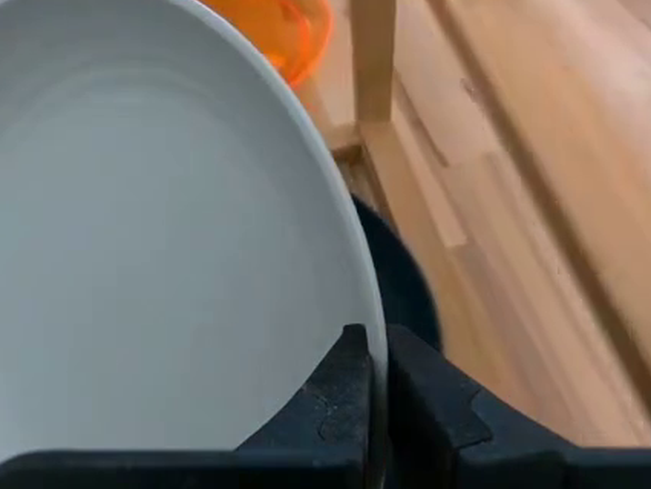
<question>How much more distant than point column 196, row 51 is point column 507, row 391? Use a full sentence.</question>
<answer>Along the optical axis, point column 507, row 391 is offset behind point column 196, row 51 by 11 centimetres.</answer>
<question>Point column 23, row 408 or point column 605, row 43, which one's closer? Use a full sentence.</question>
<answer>For point column 605, row 43 versus point column 23, row 408, closer to the camera is point column 23, row 408.</answer>
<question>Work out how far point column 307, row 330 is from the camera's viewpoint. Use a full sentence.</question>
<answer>The distance from the camera to point column 307, row 330 is 12 centimetres.</answer>
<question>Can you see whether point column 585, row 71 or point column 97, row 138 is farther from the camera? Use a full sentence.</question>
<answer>Looking at point column 585, row 71 and point column 97, row 138, the one further back is point column 585, row 71.</answer>
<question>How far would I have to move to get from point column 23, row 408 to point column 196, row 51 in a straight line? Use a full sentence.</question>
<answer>A straight line from point column 23, row 408 to point column 196, row 51 would be 13 centimetres long.</answer>
